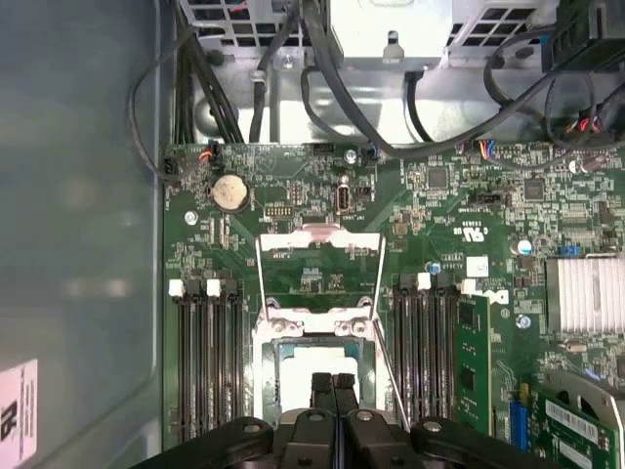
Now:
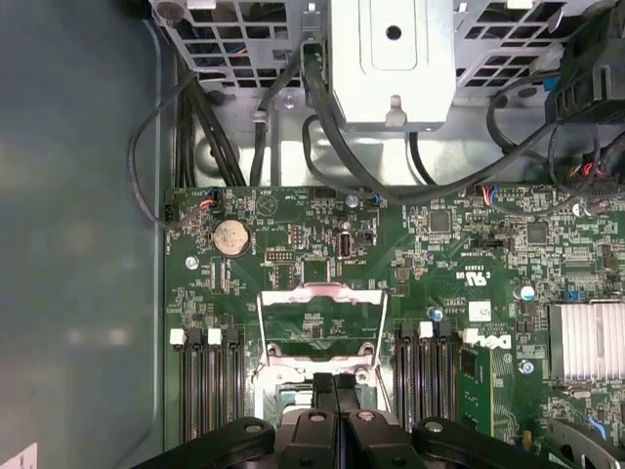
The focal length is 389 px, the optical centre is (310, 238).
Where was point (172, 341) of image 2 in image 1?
[171, 293]
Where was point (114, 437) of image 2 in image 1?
[114, 378]
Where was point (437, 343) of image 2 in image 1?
[435, 295]
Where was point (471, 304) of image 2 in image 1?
[468, 259]
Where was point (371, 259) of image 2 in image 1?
[369, 214]
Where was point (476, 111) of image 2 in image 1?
[473, 72]
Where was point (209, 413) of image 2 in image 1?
[208, 364]
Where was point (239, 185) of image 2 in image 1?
[238, 142]
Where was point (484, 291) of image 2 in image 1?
[482, 247]
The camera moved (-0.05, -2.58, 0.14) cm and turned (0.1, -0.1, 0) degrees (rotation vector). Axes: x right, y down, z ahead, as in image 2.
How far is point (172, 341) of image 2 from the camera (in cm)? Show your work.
Match in image 1: (171, 293)
Lens distortion: small
With the camera's turn undone = (171, 293) rotated by (-0.1, 0.1, 0) degrees = (172, 294)
Disparity in y = 294 − 341 = -47 px
Pixels from centre = 294 − 238 = 56 px
Depth = (focal length × move down − pixels from centre × move ahead) / disparity = (389 × (-2.58) − 56 × 0.14) / (-47) = (-1003.62 − 7.84) / (-47) = -1011.46 / (-47) = 21.5 cm
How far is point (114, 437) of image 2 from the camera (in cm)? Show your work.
Match in image 1: (114, 378)
Lens distortion: small
With the camera's turn undone = (114, 378) rotated by (-0.1, 0.1, 0) degrees = (115, 379)
Disparity in y = 379 − 437 = -58 px
Pixels from centre = 379 − 238 = 141 px
Depth = (focal length × move down − pixels from centre × move ahead) / disparity = (389 × (-2.58) − 141 × 0.14) / (-58) = (-1003.62 − 19.74) / (-58) = -1023.36 / (-58) = 17.6 cm
